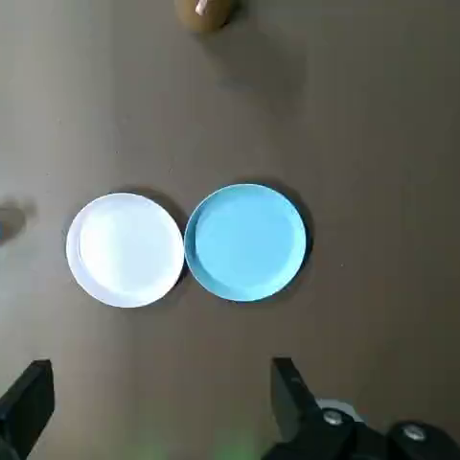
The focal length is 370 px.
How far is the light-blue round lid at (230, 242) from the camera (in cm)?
56.3
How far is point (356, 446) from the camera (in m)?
0.088
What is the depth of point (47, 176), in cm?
57.5
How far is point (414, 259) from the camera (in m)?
0.570
